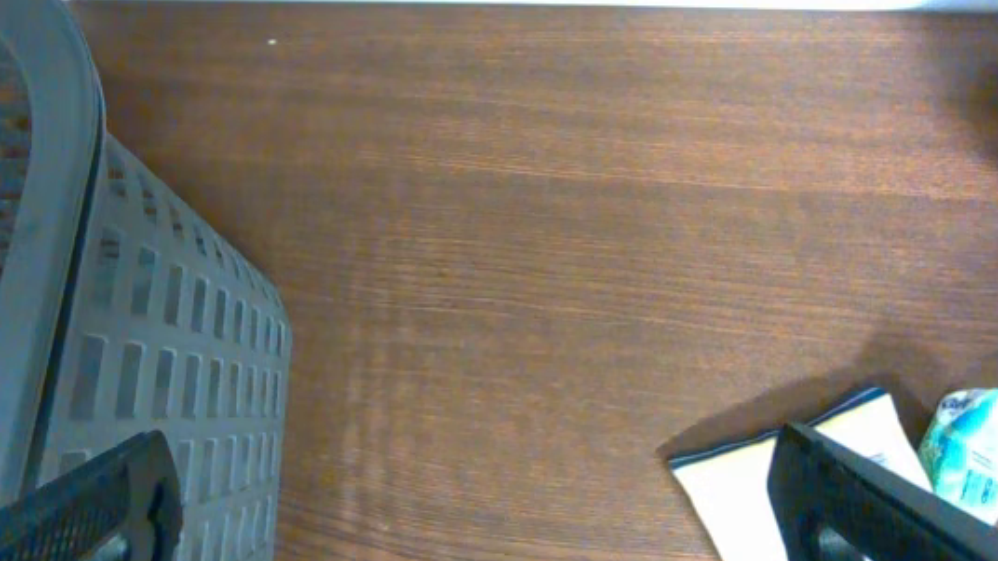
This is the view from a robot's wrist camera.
my fingertips and the grey perforated plastic basket at (116, 360): how far apart (mm)? Tell me briefly. approx 172 millimeters
